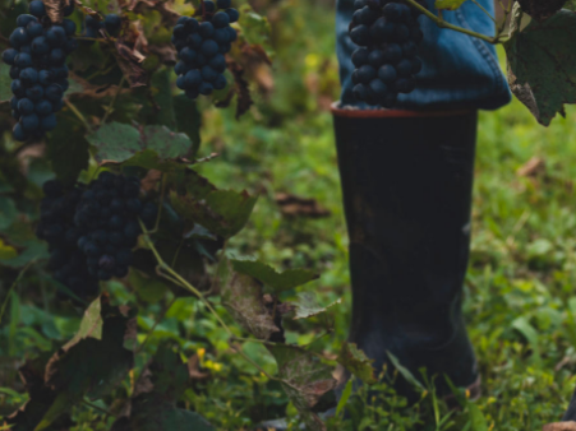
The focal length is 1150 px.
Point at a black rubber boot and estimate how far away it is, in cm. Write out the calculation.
Position in the image: (410, 239)
Edge pixels: (400, 111), (413, 394)
Span in pixels = sqrt((413 - 400)**2 + (394 - 111)**2) = 283 px
Real span ~ 29.3 cm
Distance from the camera = focal length * real span / span in pixels = 1150 * 29.3 / 283 = 119.1 cm
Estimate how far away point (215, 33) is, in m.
0.949
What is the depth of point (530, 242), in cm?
166.3
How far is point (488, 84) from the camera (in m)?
1.177
